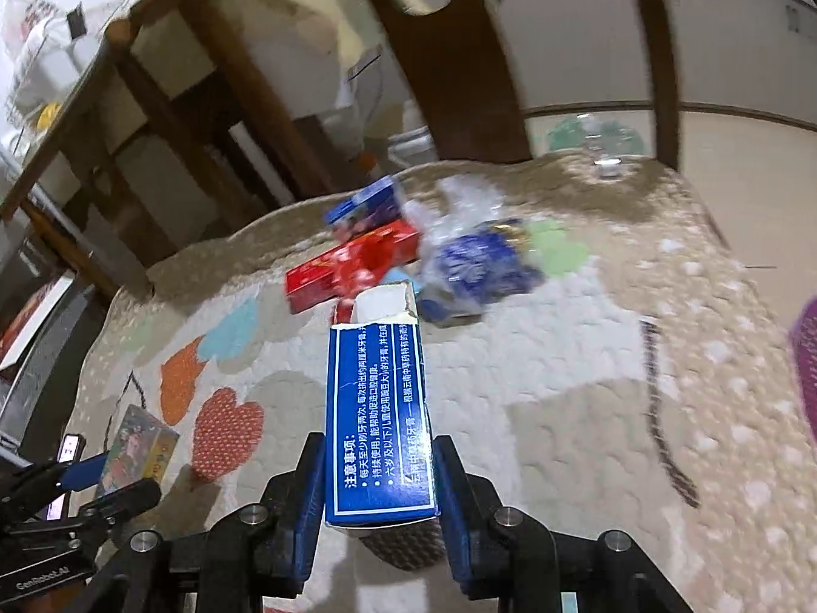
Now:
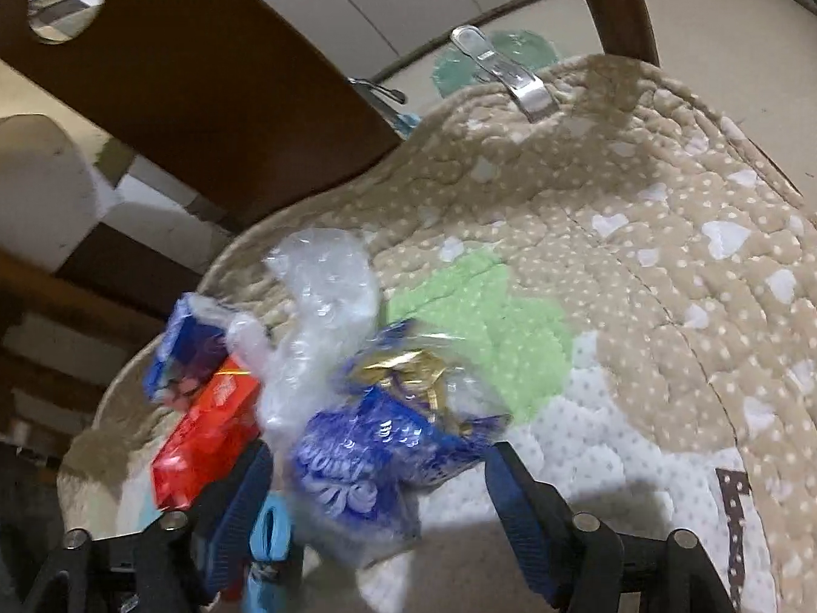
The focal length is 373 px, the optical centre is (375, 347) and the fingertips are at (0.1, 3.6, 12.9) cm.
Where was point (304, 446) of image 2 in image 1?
[453, 245]
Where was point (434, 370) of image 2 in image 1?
[524, 238]
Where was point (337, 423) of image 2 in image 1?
[475, 239]
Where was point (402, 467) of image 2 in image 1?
[500, 265]
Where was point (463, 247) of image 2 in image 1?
[545, 218]
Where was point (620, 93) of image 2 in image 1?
[651, 180]
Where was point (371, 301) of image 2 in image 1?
[495, 218]
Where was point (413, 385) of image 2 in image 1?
[511, 242]
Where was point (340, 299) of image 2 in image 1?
[481, 209]
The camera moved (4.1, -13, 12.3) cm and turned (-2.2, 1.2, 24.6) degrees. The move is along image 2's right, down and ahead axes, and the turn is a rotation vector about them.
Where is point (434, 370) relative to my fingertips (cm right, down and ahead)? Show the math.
Same point in image 1: (524, 238)
Lens distortion: too large to triangulate
Estimated depth ≈ 11.3 cm
Right of the camera = (x − centre x) × depth / focal length = (434 − 375) × 11.3 / 373 = 1.8 cm
Down from the camera = (y − centre y) × depth / focal length = (370 − 347) × 11.3 / 373 = 0.7 cm
From the fingertips = (right, down, depth) − fingertips = (1.8, 0.7, 11.3) − (0.1, 3.6, 12.9) = (1.7, -2.9, -1.6) cm
Between the fingers? no
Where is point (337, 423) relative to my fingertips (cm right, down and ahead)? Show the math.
Same point in image 1: (475, 239)
Lens distortion: too large to triangulate
Estimated depth ≈ 11.6 cm
Right of the camera = (x − centre x) × depth / focal length = (337 − 375) × 11.6 / 373 = -1.2 cm
Down from the camera = (y − centre y) × depth / focal length = (423 − 347) × 11.6 / 373 = 2.4 cm
From the fingertips = (right, down, depth) − fingertips = (-1.2, 2.4, 11.6) − (0.1, 3.6, 12.9) = (-1.3, -1.2, -1.3) cm
Between the fingers? maybe
